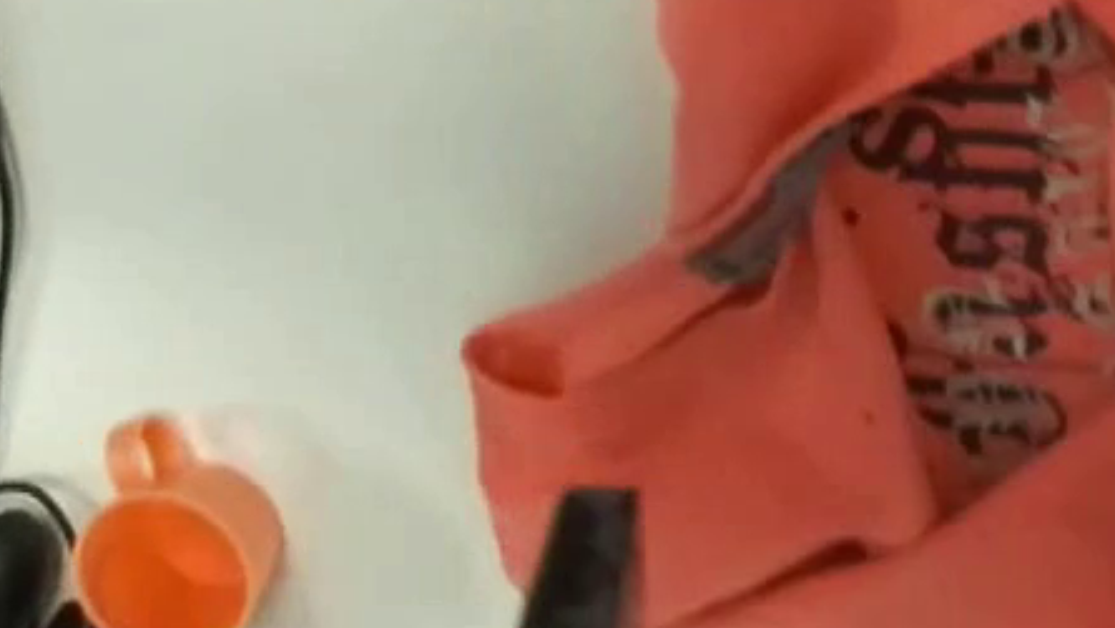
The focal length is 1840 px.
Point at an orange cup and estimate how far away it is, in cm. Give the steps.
Pixel: (179, 546)
Endpoints: (92, 519), (276, 574)
Apparent size = sqrt((276 - 92)^2 + (574 - 519)^2) = 192 px
Physical size: about 6.1 cm
Distance from the camera = focal length * physical size / apparent size = 1840 * 6.1 / 192 = 58.5 cm
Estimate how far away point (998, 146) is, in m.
0.48
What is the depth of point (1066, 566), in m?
0.51
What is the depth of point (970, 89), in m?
0.47
